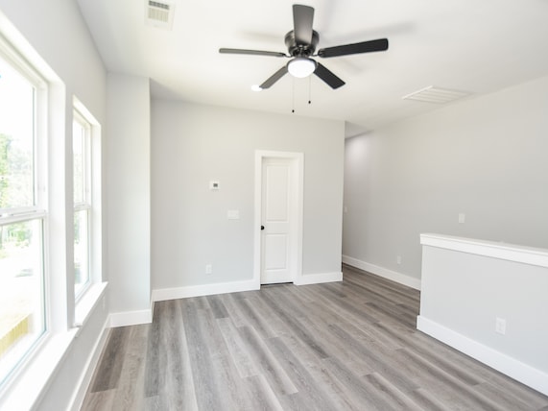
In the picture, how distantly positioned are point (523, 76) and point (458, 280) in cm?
227

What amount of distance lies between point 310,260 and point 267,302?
1.15 meters

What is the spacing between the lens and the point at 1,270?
1.24 metres

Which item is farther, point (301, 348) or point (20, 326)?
point (301, 348)

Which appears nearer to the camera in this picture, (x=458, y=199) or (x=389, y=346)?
(x=389, y=346)

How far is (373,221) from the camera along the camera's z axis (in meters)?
5.30

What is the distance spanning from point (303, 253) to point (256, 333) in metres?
1.86

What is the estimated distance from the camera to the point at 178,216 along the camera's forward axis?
3884mm

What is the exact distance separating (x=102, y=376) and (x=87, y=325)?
0.44 m

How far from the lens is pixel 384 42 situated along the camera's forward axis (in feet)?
6.23

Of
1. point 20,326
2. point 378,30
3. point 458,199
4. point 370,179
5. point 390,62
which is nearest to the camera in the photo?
point 20,326

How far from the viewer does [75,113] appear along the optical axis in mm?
2234

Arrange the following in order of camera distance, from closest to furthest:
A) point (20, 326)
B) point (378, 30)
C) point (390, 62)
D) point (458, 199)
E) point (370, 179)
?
1. point (20, 326)
2. point (378, 30)
3. point (390, 62)
4. point (458, 199)
5. point (370, 179)

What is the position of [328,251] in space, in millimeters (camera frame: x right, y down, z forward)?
(941, 783, 4752)

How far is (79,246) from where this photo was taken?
2447mm

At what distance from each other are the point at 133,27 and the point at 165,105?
5.37 ft

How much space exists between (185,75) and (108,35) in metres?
0.82

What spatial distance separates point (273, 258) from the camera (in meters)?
4.55

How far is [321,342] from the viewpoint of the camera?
2805 millimetres

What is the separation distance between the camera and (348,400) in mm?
2003

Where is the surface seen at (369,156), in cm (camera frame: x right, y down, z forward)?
(188, -97, 542)

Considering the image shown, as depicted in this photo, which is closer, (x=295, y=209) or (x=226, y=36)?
(x=226, y=36)

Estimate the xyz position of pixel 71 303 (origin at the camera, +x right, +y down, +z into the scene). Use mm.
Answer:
(-1347, 655, 1846)
